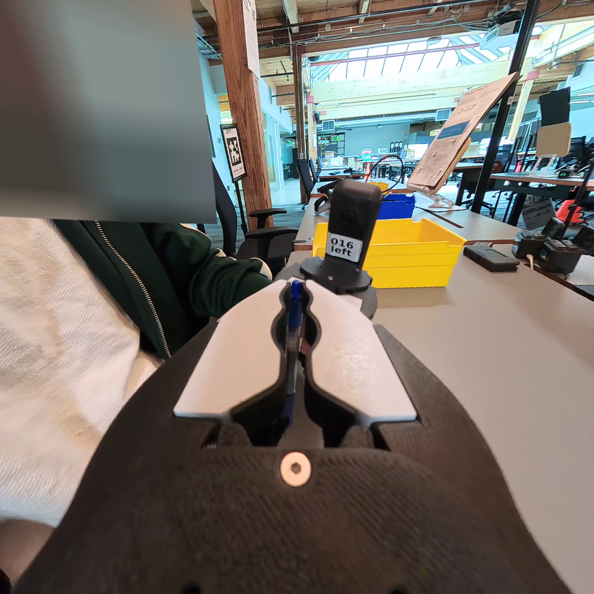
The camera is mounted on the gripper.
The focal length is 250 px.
Find the depth of the spot at column 376, row 319.
43.9 cm.
Which is nearer to the camera, would you say: the spot at column 33, row 346 or the spot at column 503, row 418?
The spot at column 33, row 346.
Depth reading at the spot at column 276, row 252?
121.8 cm.
